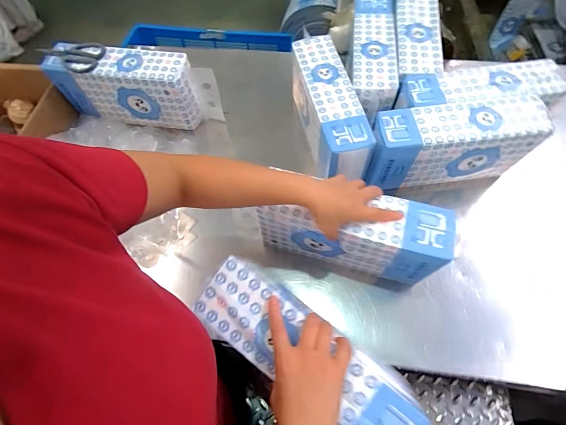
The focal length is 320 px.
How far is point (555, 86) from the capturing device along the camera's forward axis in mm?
638

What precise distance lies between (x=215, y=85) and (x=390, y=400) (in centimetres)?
68.9

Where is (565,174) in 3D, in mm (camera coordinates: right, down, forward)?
(629, -85, 715)

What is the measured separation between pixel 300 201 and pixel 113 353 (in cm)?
29.3

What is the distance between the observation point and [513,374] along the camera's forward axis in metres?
0.544

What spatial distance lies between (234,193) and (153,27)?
1.491m

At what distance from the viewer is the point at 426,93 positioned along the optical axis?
0.636 meters

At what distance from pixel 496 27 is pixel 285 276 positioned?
226.6 cm

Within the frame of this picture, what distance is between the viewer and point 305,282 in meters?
0.631

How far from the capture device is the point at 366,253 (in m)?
0.545

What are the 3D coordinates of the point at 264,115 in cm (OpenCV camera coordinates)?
(-6.1, -31.7, 104.8)

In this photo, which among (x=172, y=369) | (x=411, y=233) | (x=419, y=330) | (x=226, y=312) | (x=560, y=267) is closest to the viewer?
(x=172, y=369)

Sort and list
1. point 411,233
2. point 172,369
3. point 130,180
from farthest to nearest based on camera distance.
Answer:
point 411,233 → point 130,180 → point 172,369

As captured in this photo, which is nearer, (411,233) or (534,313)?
(411,233)

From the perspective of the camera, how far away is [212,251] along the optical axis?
68.1 centimetres

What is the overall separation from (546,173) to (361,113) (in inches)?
18.03

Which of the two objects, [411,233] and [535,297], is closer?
[411,233]

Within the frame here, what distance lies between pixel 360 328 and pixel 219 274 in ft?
1.025

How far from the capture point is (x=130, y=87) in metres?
0.710

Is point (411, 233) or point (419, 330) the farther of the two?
point (419, 330)

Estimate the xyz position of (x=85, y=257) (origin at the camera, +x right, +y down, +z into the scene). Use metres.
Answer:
(-0.154, 0.035, 0.251)

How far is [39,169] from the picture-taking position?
24.0 centimetres

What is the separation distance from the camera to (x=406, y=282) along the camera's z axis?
0.615m
